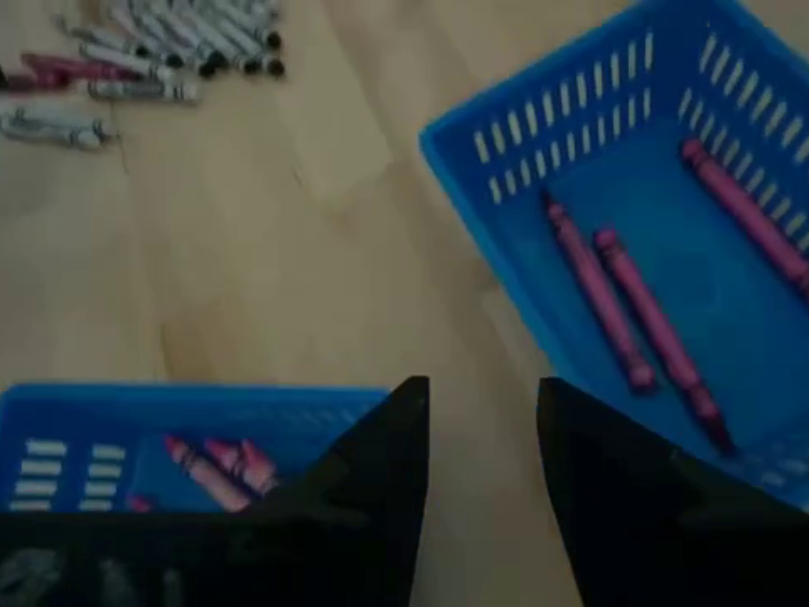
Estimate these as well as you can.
To line the gripper up with the red crayon at [730, 193], it needs to move 9.8 cm right.
The axial distance from the jaws to the red crayon at [730, 193] is 11.1 cm.
For the jaws to point directly at the red crayon at [730, 193], the camera frame direction is up.
